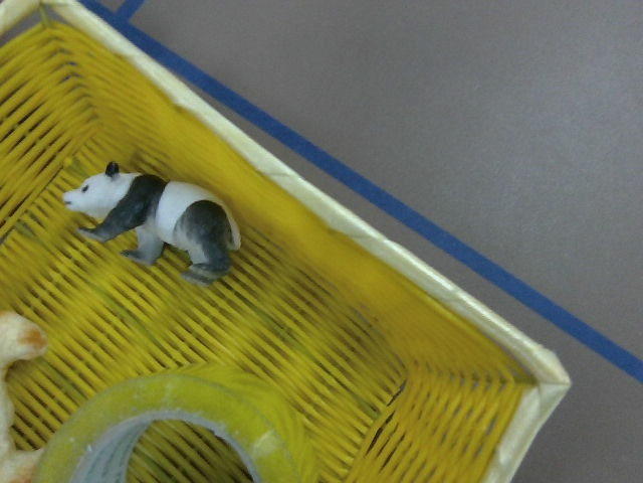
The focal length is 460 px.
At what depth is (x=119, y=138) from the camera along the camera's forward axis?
10.09 inches

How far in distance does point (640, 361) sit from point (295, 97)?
0.24 metres

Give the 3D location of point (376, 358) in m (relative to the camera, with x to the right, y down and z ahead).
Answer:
(0.027, 0.059, 0.232)

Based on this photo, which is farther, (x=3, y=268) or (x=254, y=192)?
(x=3, y=268)

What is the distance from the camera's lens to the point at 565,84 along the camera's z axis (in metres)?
0.27

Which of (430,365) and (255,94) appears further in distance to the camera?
(255,94)

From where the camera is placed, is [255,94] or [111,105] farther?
[255,94]

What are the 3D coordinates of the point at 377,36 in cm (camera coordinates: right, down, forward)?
(3.3, -12.2, 27.8)

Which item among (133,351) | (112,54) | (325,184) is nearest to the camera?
(112,54)

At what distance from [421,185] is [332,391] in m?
0.12

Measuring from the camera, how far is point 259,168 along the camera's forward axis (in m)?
0.19

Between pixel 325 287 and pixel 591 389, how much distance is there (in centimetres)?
14.9

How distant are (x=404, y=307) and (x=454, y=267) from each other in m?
0.07

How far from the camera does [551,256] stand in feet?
0.83

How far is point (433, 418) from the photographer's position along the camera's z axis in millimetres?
199

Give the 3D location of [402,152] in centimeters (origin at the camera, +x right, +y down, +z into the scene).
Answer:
(4.6, -5.0, 26.5)

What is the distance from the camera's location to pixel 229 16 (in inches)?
11.07

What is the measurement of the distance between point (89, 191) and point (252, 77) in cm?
11.4

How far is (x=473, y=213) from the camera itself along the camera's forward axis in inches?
10.17

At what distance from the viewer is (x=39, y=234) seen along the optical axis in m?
0.25

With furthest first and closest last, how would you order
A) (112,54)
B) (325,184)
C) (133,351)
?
(325,184), (133,351), (112,54)

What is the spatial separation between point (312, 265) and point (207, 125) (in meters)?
0.08

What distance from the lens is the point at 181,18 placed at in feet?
0.92
